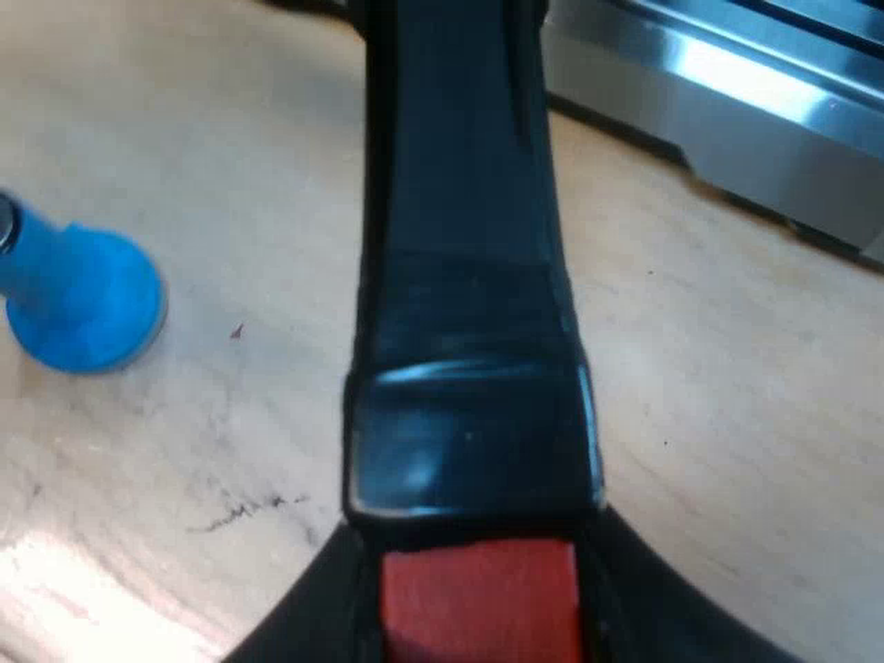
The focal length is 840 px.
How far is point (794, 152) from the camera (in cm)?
24.9
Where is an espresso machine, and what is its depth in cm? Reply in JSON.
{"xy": [746, 97], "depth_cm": 24.5}
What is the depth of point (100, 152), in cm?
31.3
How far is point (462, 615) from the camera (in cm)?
8.1
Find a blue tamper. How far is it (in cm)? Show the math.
Position in the image: (76, 297)
Endpoints: (42, 362), (92, 228)
Size in the image = √((92 - 42)² + (362 - 228)²) = 143 px
Physical size ≈ 4.7 cm
Distance = focal length × physical size / size in the image = 840 × 4.7 / 143 = 27.6 cm
